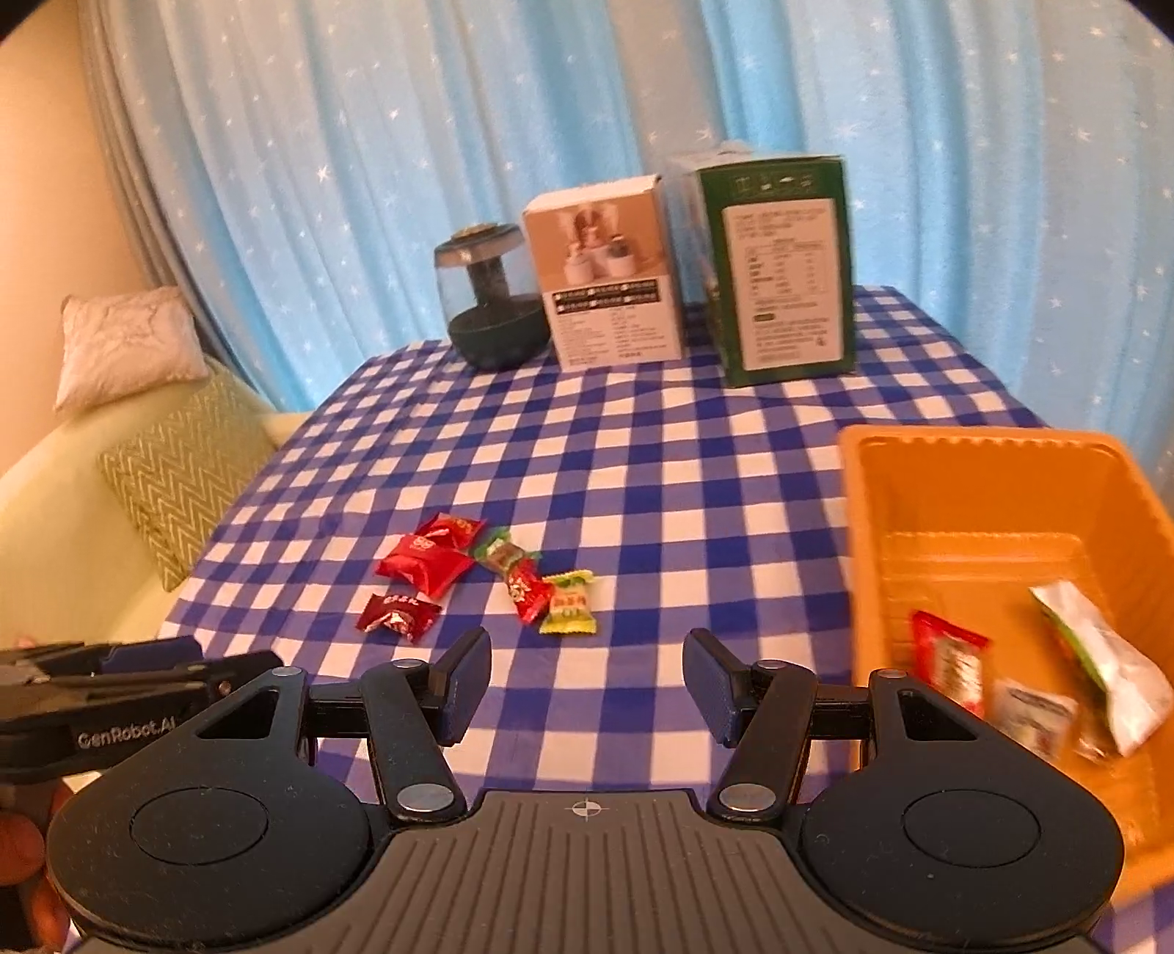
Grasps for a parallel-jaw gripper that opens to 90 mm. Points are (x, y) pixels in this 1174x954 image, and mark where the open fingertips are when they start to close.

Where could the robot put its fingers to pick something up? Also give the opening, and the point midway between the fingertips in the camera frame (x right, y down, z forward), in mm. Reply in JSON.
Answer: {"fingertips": [[348, 619], [437, 634]], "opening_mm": 79, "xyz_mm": [-129, 79, 344]}

